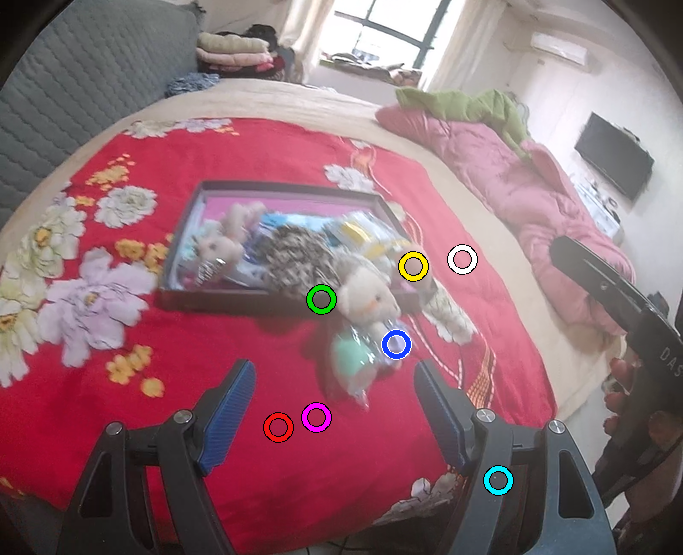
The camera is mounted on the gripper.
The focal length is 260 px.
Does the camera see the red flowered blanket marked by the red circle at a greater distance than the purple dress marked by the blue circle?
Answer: No.
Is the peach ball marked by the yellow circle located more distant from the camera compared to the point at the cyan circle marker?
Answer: Yes.
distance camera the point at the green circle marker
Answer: 25.3cm.
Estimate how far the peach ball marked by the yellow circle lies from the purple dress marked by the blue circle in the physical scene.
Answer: 9.5cm.
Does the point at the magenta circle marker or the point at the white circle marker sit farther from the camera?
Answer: The point at the white circle marker.
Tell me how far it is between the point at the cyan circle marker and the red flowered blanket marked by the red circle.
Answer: 18.1cm.
